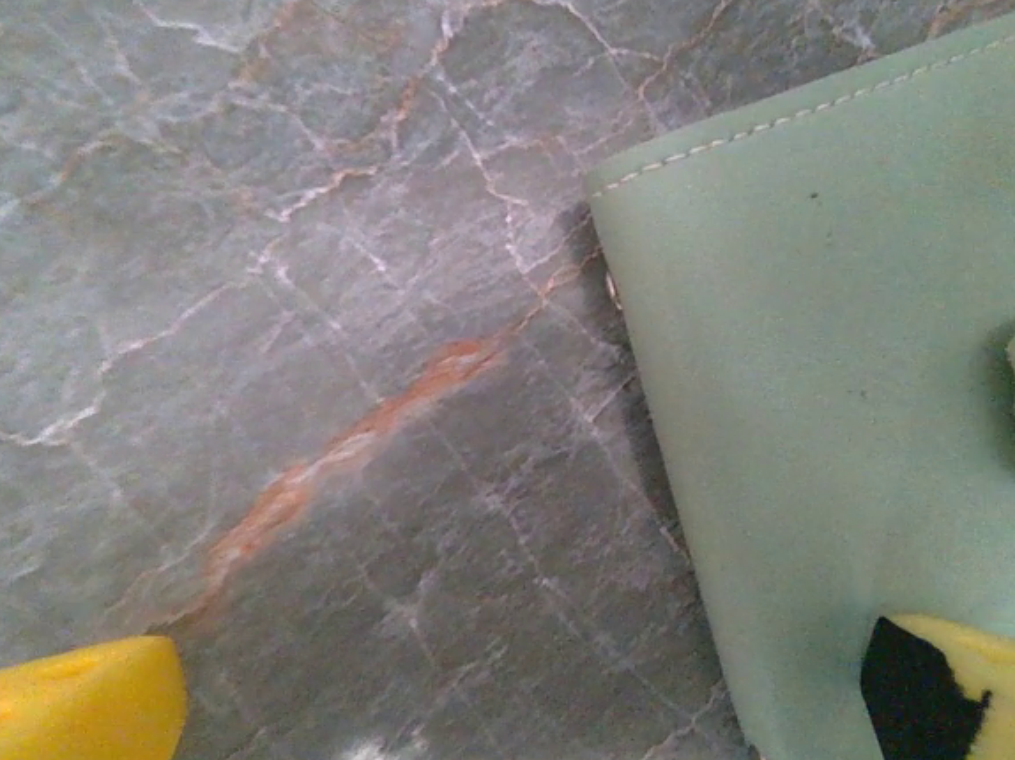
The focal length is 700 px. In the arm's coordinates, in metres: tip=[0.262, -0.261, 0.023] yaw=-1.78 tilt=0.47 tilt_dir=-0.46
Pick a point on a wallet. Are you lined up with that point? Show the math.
Wallet: at (833, 253)
Where the gripper would land: (513, 624)
Error right in the image: about 0.042 m
Error up in the image: about 0.053 m
Image right, in the arm's axes = (cos(yaw), sin(yaw)) = (cos(-1.78), sin(-1.78)) = (-0.208, -0.978)
Image up, in the arm's axes = (-sin(yaw), cos(yaw)) = (0.978, -0.208)
Move = error right * image right + error up * image up = 0.042 * (-0.208, -0.978) + 0.053 * (0.978, -0.208) = (0.043, -0.052) m
Goal = tip + move = (0.262, -0.261) + (0.043, -0.052) = (0.305, -0.313) m
Distance to move = sqrt(0.043^2 + (-0.052)^2) = 0.067 m
Lined up (within 0.02 m)? 0.067 >= 0.02, so no
